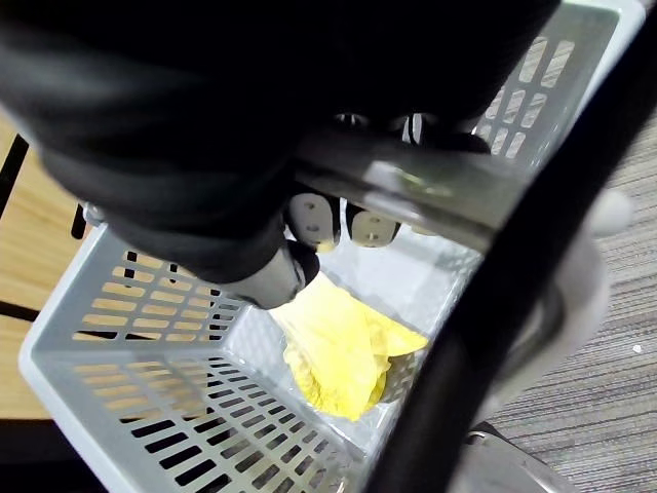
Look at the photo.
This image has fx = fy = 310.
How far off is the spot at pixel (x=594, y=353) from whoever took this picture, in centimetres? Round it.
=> Approximately 60 cm.
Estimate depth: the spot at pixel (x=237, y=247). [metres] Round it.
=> I'd say 0.08 m.
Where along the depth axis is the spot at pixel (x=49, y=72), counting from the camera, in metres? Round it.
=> Approximately 0.04 m.
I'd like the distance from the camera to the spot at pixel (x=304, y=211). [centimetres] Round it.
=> The spot at pixel (x=304, y=211) sits about 10 cm away.
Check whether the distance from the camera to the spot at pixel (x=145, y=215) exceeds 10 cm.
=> no
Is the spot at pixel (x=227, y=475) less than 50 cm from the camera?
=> yes
